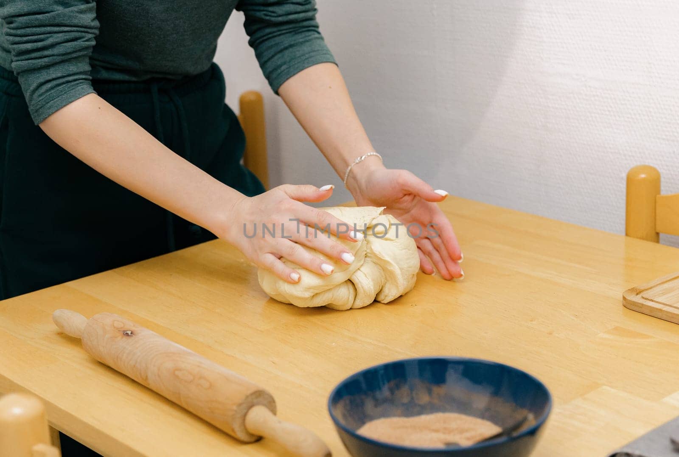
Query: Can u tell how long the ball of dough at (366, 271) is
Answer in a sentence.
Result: It measures roughly 18cm.
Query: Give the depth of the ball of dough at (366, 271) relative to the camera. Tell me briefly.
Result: Roughly 127cm from the viewpoint.
